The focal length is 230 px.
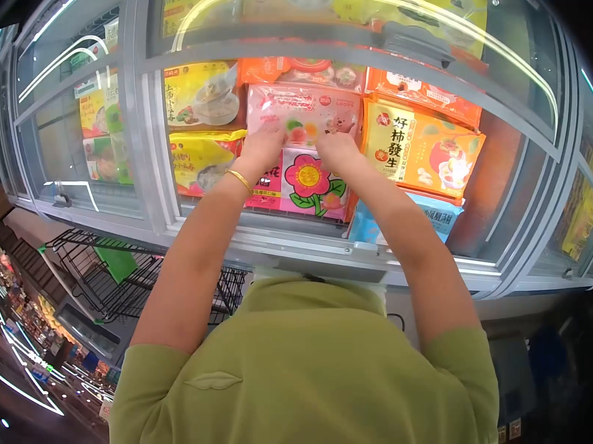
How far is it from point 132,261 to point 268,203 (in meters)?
0.865

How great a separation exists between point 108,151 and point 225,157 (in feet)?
1.832

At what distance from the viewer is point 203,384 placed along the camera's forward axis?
0.133 metres

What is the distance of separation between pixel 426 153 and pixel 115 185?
972mm

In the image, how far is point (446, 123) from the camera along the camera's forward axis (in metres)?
0.347

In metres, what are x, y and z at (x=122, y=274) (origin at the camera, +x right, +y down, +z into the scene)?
(-0.873, 0.263, 0.877)

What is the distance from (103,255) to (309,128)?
1.039m

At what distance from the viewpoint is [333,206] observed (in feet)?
1.802

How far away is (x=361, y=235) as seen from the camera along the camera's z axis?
0.493 m

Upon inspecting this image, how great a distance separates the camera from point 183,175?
53.7 centimetres

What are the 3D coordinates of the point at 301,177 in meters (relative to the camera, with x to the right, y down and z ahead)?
(0.013, -0.104, 0.527)

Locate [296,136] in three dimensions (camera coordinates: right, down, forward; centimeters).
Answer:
(0.2, -19.3, 48.7)

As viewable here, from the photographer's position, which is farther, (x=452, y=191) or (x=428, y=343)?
(x=452, y=191)

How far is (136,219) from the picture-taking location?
0.349m

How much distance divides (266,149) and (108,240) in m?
0.614

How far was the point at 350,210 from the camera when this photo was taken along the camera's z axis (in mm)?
545

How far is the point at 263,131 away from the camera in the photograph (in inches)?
16.85

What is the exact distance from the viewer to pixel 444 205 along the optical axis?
1.358 ft

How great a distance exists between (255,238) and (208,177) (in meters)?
0.279
